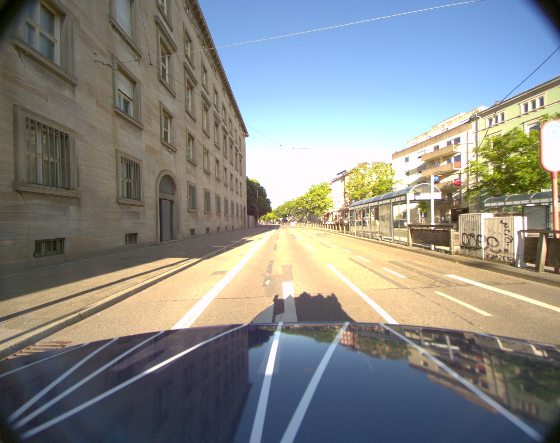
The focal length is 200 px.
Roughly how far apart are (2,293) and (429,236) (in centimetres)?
1301

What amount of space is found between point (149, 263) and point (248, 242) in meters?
8.46

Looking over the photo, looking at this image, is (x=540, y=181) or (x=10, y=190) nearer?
(x=10, y=190)

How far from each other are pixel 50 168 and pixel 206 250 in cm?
663

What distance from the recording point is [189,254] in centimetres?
997

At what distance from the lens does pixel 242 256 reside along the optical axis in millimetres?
9763

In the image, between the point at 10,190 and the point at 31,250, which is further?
the point at 31,250

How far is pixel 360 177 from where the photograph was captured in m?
43.8

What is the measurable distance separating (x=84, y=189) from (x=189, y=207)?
8.23 meters

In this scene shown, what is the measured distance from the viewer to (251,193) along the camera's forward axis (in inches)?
2410

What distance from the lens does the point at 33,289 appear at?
185 inches

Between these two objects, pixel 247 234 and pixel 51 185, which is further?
pixel 247 234

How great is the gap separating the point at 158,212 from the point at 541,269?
1548 cm

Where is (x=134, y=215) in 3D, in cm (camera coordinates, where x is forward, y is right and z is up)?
(996, -744, 43)

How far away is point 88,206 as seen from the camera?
758cm

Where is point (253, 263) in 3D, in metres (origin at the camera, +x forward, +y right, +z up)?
(8.04, -1.12, -1.61)

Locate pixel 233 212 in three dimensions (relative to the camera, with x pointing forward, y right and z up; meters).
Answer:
(29.43, -7.14, 1.74)

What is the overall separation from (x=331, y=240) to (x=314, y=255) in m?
6.43

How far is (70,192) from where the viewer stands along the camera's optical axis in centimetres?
692

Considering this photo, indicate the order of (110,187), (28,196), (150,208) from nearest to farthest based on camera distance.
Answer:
(28,196), (110,187), (150,208)

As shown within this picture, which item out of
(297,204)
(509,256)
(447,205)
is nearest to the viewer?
(509,256)

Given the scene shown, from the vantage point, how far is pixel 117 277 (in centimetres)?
582

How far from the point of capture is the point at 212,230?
20.9 metres
